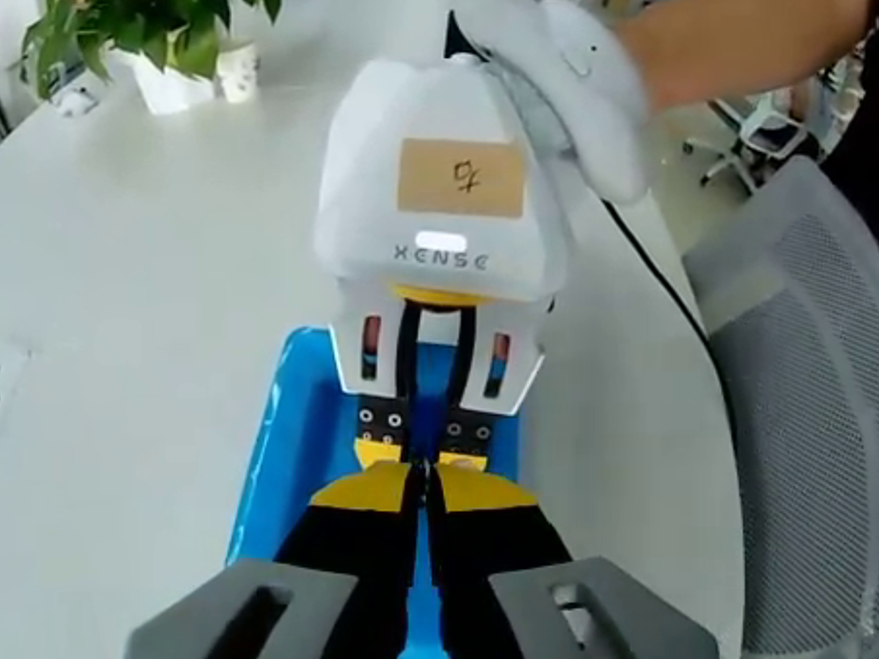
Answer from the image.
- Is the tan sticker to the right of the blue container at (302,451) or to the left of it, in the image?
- right
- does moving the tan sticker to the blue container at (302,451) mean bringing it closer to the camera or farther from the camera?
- farther
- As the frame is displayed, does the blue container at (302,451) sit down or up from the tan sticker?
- down
